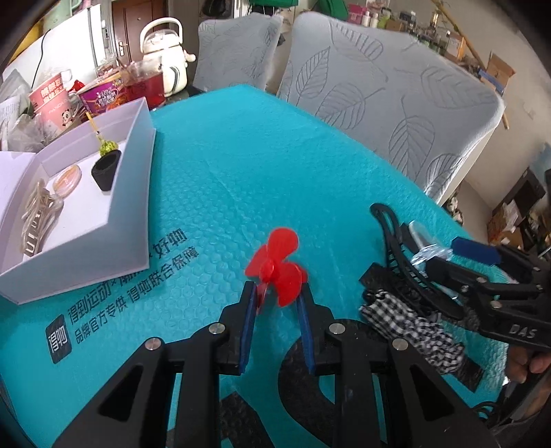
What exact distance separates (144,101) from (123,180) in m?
0.154

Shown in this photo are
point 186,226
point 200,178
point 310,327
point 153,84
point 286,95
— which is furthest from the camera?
point 286,95

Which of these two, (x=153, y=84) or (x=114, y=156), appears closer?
(x=114, y=156)

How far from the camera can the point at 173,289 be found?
13.2cm

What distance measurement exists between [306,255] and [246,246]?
1.77 inches

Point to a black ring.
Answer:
[105,169]

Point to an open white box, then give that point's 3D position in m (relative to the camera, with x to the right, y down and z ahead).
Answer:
(131, 193), at (-0.111, -0.031, 0.135)

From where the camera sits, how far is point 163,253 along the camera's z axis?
147 millimetres

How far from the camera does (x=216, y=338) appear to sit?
0.072 metres

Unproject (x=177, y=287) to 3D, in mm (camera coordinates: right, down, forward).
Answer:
(-67, 38, 133)

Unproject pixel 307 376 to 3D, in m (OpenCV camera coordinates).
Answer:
(0.020, 0.087, 0.107)

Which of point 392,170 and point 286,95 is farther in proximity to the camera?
point 286,95

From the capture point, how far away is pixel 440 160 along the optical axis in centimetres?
26.3

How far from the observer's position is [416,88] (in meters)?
0.242

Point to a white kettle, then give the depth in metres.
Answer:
(165, 69), 0.268 metres

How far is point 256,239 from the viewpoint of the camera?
0.520 ft

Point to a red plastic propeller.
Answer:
(276, 265)

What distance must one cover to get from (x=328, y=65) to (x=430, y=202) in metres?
0.328

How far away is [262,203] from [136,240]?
0.106 meters

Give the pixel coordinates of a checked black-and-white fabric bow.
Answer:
[413, 327]

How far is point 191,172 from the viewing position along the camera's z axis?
19.6cm

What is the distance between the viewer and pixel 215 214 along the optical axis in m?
0.169
